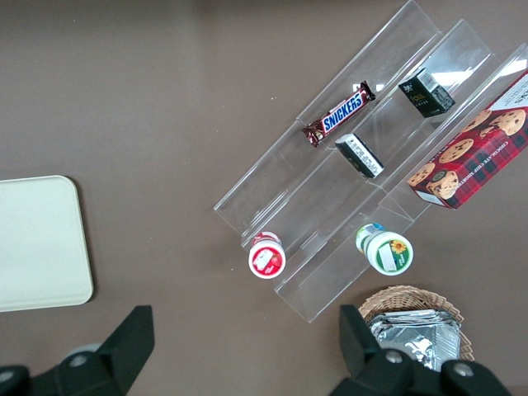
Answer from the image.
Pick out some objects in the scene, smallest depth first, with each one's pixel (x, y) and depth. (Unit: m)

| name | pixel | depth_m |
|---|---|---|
| white cup with green label | [390, 253] | 0.376 |
| white cup with red lid | [266, 259] | 0.426 |
| small black box | [426, 94] | 0.455 |
| chocolate bar | [318, 129] | 0.522 |
| clear plastic tray | [265, 188] | 0.619 |
| wicker basket | [400, 298] | 0.623 |

